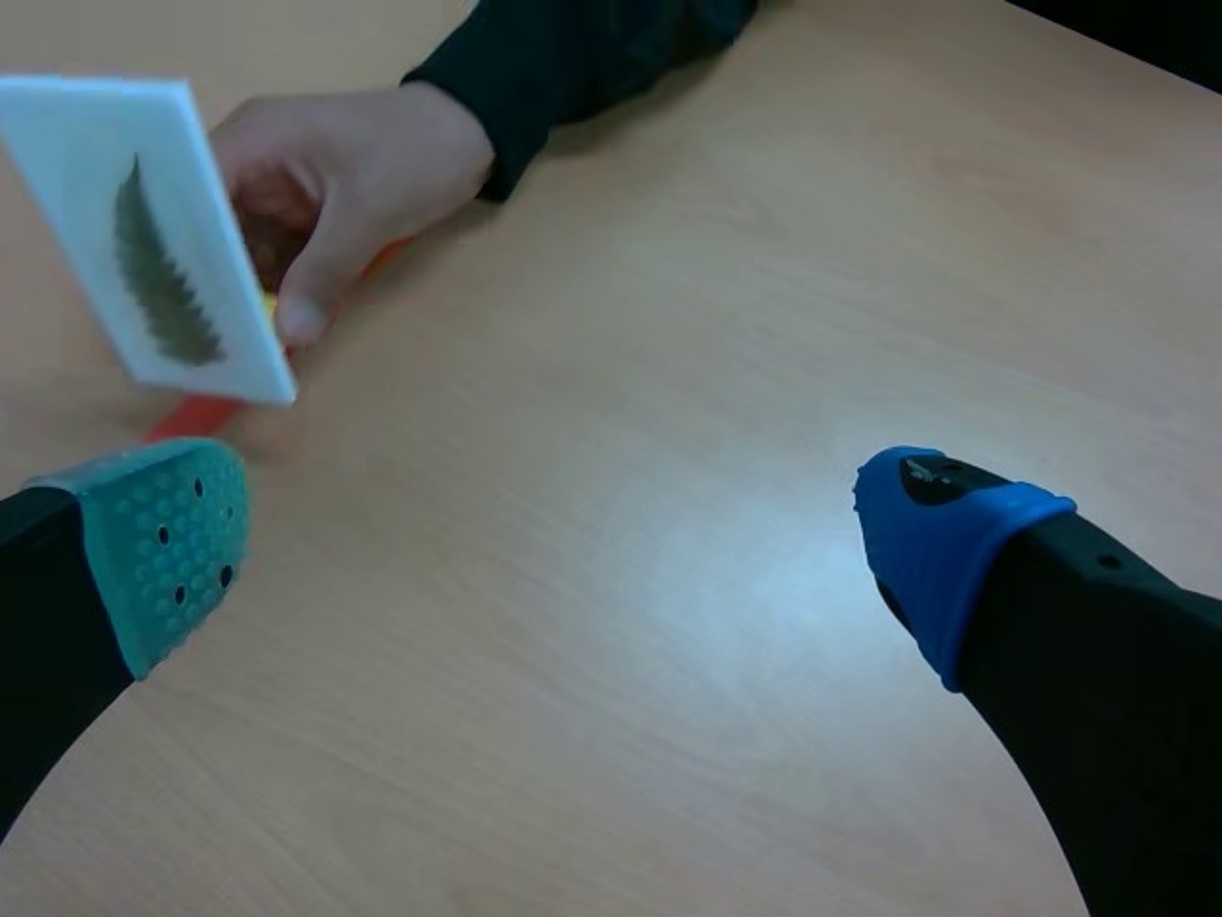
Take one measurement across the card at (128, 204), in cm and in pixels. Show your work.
Real size ≈ 10.6 cm
Edge pixels: (84, 81), (195, 390)
Size in the image = √((195 − 84)² + (390 − 81)²) = 328 px
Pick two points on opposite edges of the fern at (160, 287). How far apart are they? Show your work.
Real size ≈ 6.2 cm
Edge pixels: (118, 192), (196, 365)
Size in the image = √((196 − 118)² + (365 − 192)²) = 190 px
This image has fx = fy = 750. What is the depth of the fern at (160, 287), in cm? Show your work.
Distance from the camera = focal length × real size ÷ size in the image = 750 × 6.2 ÷ 190 = 24.5 cm
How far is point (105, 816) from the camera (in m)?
0.243
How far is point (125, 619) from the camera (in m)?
0.091
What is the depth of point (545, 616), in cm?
29.4
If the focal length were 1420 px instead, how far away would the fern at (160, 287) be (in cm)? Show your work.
Distance from the camera = focal length × real size ÷ size in the image = 1420 × 6.2 ÷ 190 = 46.3 cm
